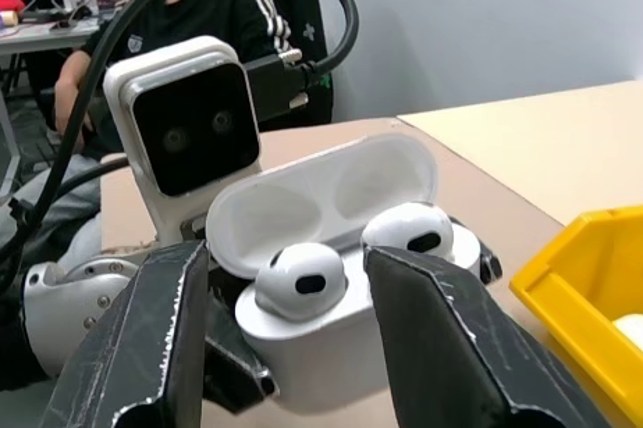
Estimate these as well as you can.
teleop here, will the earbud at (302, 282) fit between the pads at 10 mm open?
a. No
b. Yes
a
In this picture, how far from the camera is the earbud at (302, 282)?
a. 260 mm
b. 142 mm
b
